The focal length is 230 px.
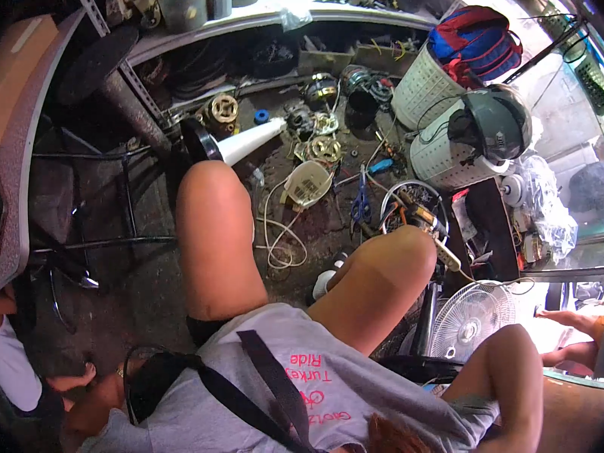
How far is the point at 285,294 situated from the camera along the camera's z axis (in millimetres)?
768

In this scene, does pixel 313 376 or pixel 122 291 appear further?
pixel 122 291

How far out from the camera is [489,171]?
54.7cm

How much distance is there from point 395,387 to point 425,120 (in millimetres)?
947

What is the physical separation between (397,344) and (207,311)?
2.275 ft

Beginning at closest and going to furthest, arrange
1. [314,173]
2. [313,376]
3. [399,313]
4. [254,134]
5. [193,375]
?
[193,375] < [313,376] < [399,313] < [254,134] < [314,173]

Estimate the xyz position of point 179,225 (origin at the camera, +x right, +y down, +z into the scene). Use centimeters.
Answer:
(-19.4, -0.2, 33.2)

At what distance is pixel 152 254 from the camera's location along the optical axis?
2.365 feet

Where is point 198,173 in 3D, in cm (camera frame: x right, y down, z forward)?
(-14.5, -7.4, 29.9)

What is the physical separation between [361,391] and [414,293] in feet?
0.72

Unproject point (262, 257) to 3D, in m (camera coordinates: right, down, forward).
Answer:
(-0.131, 0.102, 0.762)

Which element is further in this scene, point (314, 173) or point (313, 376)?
point (314, 173)

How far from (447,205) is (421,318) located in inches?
17.09

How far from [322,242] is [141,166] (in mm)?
750

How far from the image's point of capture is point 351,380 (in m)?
0.22

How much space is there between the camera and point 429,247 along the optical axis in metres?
0.35

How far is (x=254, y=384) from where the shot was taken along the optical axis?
7.03 inches

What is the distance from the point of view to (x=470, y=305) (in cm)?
69.7

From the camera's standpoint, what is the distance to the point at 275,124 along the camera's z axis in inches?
29.20

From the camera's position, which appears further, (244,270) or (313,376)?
(244,270)

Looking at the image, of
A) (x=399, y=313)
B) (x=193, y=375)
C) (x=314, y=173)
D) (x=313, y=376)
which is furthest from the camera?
(x=314, y=173)

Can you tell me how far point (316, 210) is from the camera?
0.81 metres

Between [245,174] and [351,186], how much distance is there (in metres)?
0.38
